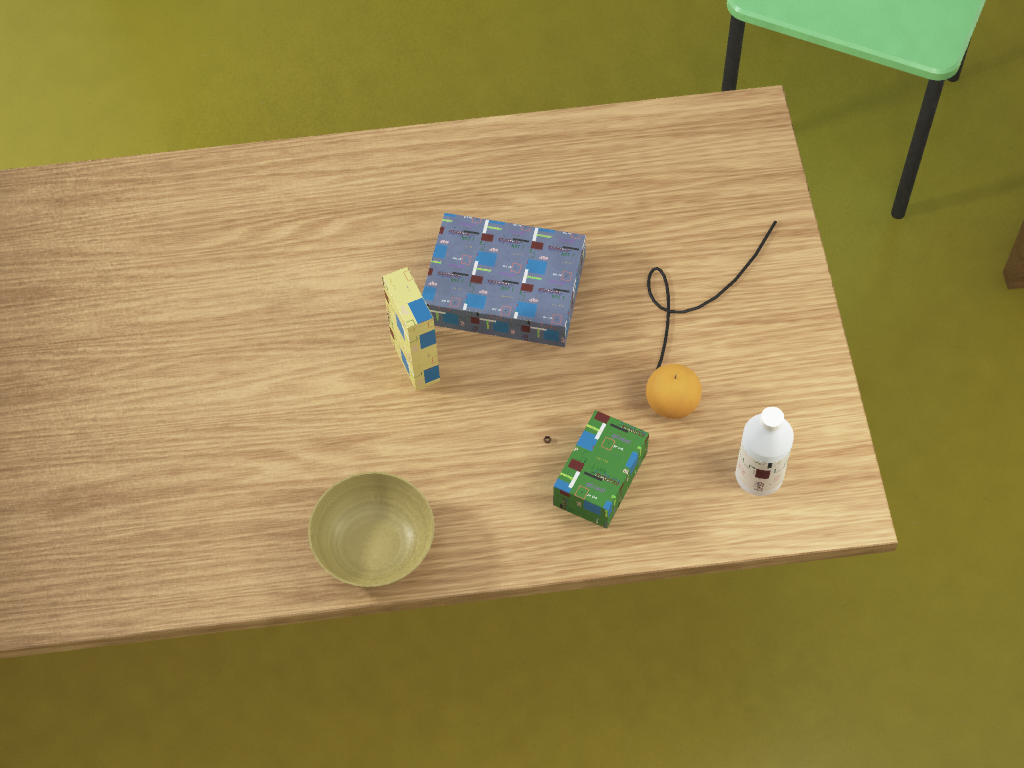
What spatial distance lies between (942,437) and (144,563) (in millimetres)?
1582

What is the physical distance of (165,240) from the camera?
273.5 cm

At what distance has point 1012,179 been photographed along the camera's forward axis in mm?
3631

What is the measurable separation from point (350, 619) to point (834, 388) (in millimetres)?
1046

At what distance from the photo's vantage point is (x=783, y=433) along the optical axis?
239.1 cm

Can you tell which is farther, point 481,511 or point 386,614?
point 386,614

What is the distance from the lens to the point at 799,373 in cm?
259.8

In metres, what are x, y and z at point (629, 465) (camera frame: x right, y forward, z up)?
(0.162, 2.462, -0.112)

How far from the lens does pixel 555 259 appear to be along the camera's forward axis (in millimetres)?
2635

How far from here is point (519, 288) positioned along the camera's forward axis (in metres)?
2.611

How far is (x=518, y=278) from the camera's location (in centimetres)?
262.0

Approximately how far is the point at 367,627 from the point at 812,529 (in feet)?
3.272

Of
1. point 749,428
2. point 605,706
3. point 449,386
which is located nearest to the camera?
point 749,428

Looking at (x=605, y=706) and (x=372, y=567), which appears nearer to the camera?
(x=372, y=567)

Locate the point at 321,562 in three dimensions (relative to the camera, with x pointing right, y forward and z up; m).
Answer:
(-0.257, 2.409, -0.240)

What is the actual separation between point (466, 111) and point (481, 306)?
1.236 m

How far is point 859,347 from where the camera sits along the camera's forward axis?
3.441 m
